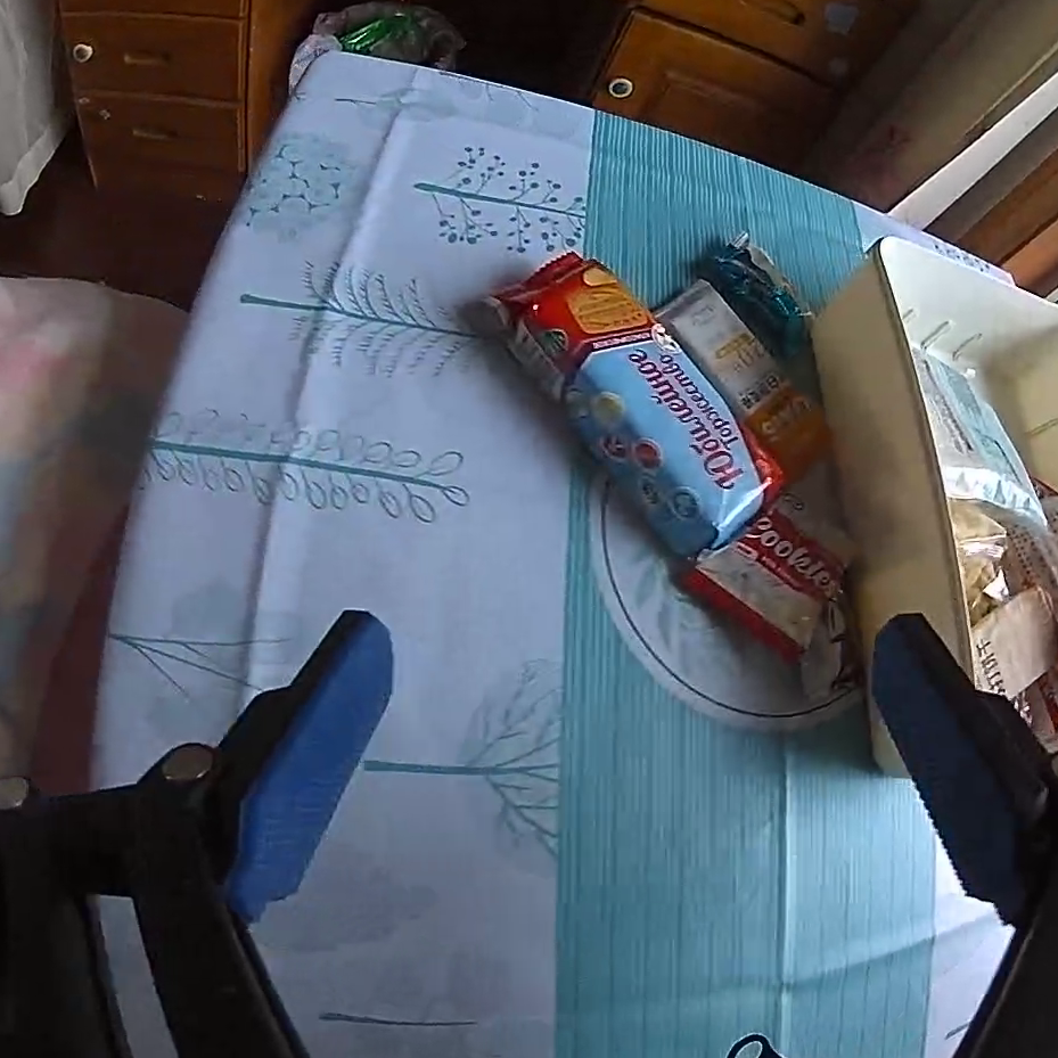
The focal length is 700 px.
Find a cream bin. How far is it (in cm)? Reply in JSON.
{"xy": [858, 394], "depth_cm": 40.1}
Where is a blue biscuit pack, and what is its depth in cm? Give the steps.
Position in the image: (670, 440)
Edges: (582, 443), (688, 355)
Size in pixels = sqrt((688 - 582)^2 + (443 - 355)^2) = 138 px
True size: about 7.0 cm
Depth = focal length * true size / size in pixels = 700 * 7.0 / 138 = 35.5 cm
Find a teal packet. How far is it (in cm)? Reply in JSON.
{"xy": [755, 280], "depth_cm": 43.5}
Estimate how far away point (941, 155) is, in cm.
72.9
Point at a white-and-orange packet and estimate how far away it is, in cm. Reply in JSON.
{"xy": [744, 371], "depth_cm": 40.2}
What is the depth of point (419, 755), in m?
0.270
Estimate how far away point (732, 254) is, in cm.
44.3
